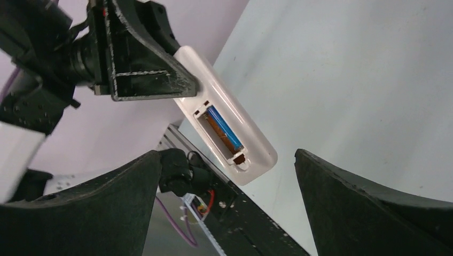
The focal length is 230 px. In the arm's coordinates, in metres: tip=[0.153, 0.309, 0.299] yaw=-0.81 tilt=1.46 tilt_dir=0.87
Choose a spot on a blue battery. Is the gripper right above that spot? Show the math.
Blue battery: at (212, 112)
Going straight down, the gripper lands at: (368, 212)
Error right in the image ≈ -0.025 m
Error up in the image ≈ 0.050 m
Image right, in the arm's axes = (cos(yaw), sin(yaw)) = (cos(-0.81), sin(-0.81)) = (0.689, -0.724)
Image up, in the arm's axes = (-sin(yaw), cos(yaw)) = (0.724, 0.689)
Move = error right · image right + error up · image up = -0.025 · (0.689, -0.724) + 0.050 · (0.724, 0.689) = (0.019, 0.053) m
New position = tip + move = (0.153, 0.309) + (0.019, 0.053) = (0.172, 0.362) m
Length of the move = √(0.019² + 0.053²) = 0.056 m
Lined up (within 0.02 m)? 0.056 ≥ 0.02, so no
